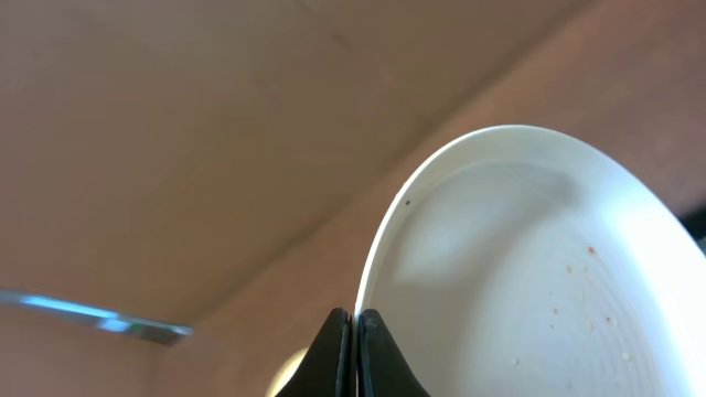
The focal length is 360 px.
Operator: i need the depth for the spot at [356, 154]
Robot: Approx. 54.9cm.
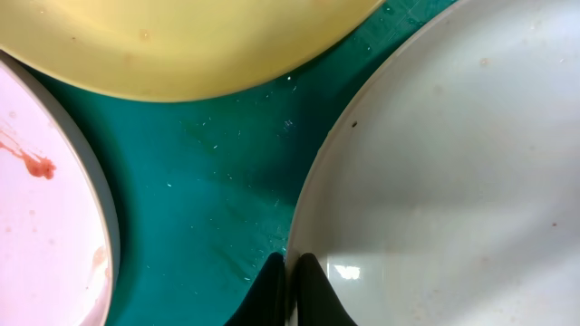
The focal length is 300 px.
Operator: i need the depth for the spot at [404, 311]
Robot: Approx. 10.8cm.
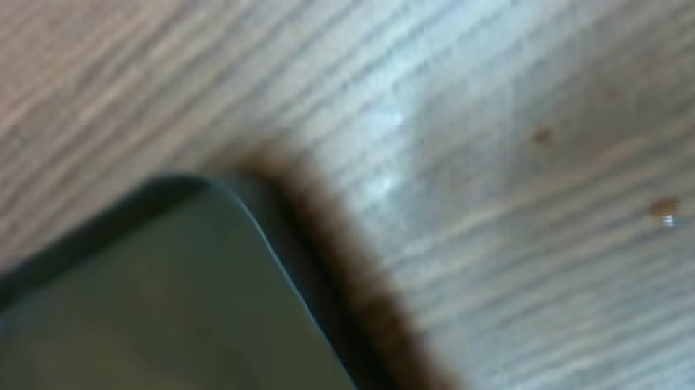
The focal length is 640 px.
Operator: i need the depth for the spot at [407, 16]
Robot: Approx. 21.3cm.
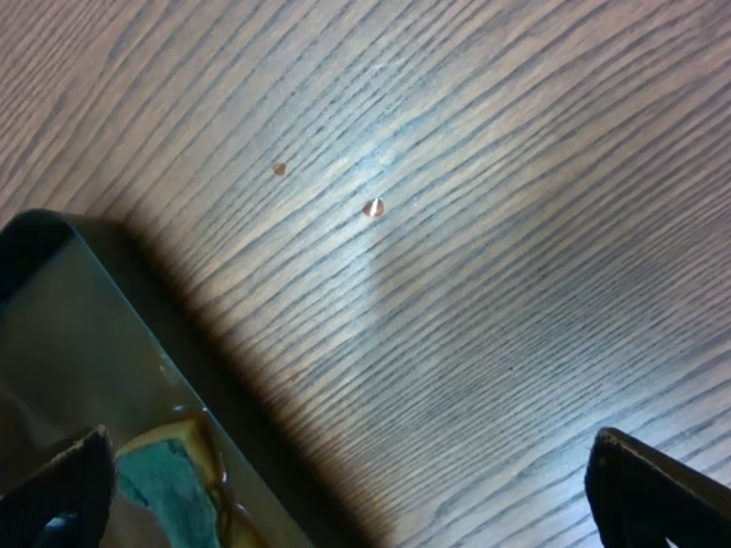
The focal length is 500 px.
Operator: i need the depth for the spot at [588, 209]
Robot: Approx. 21.2cm.
